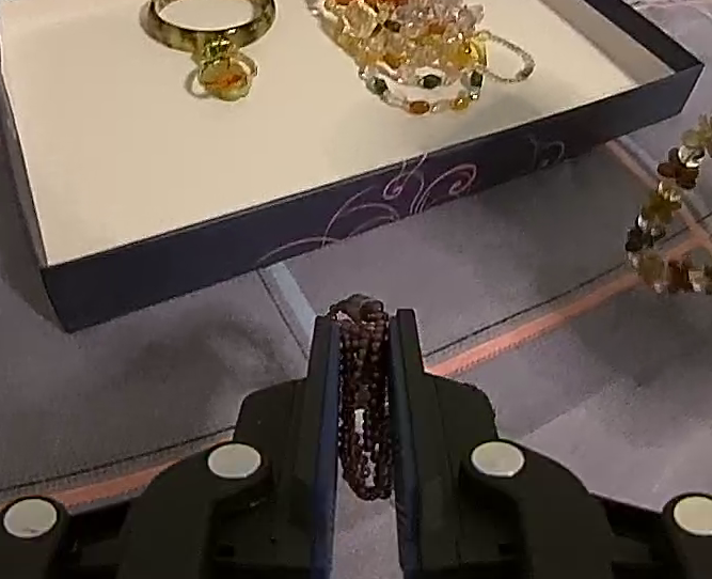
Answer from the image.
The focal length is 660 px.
From where the picture was taken, the point at (320, 286) is about 8 in away.
Seen from the camera, the point at (607, 104) lies at a depth of 10 in.
The point at (93, 421) is at a depth of 7 in.
